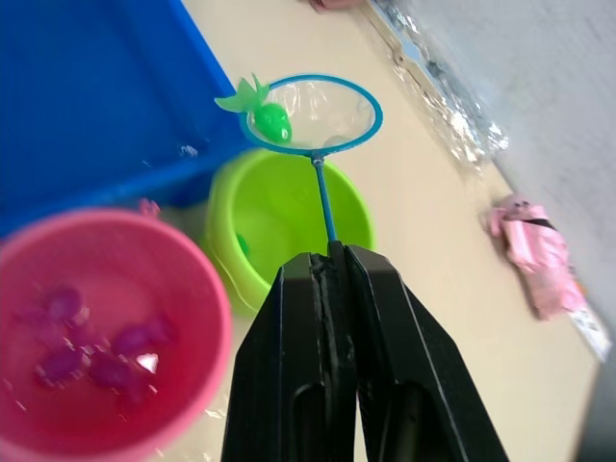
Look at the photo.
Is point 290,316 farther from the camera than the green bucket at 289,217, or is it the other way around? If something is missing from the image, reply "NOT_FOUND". the green bucket at 289,217
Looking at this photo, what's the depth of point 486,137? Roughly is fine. 588 millimeters
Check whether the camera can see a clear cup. no
